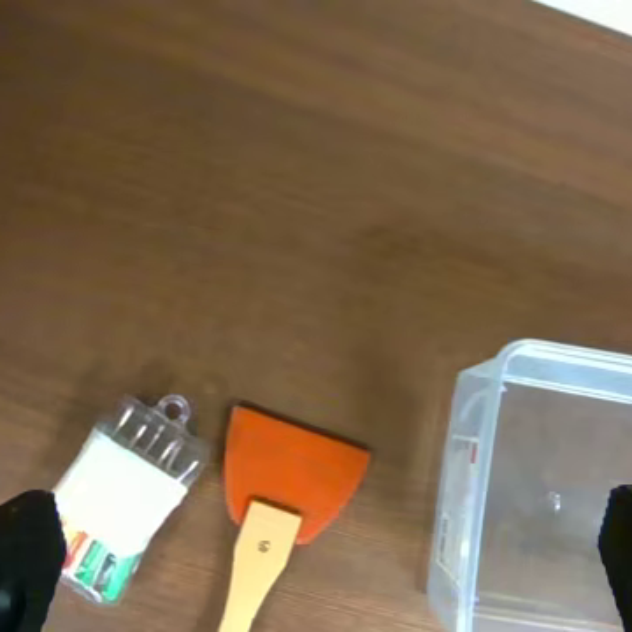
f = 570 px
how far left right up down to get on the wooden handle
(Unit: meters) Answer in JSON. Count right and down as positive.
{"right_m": -0.041, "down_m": 0.203}
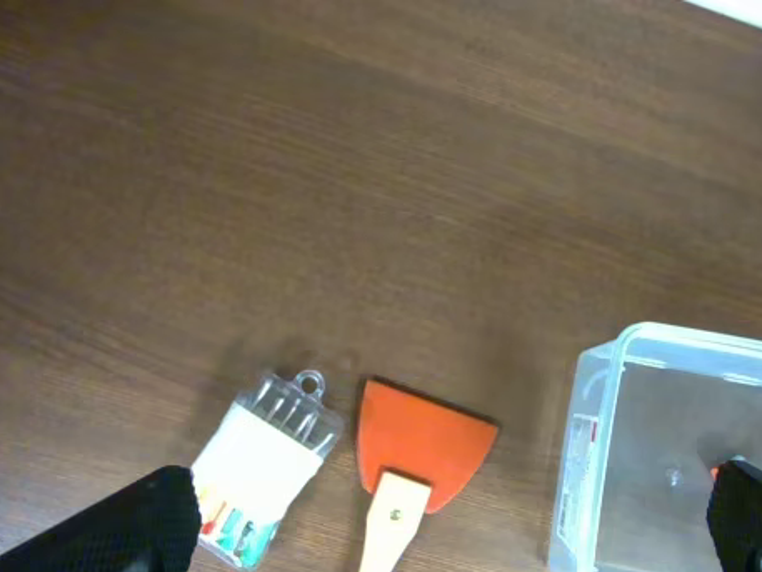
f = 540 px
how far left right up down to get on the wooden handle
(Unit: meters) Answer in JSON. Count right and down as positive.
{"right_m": -0.039, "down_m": 0.202}
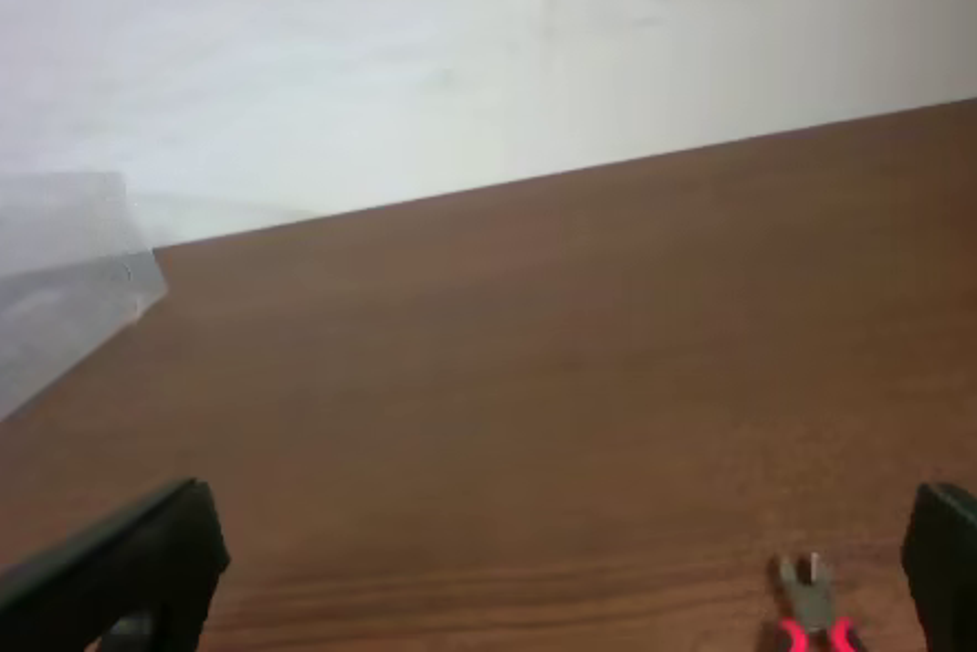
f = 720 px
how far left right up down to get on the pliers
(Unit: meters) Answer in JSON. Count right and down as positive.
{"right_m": 0.089, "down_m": 0.144}
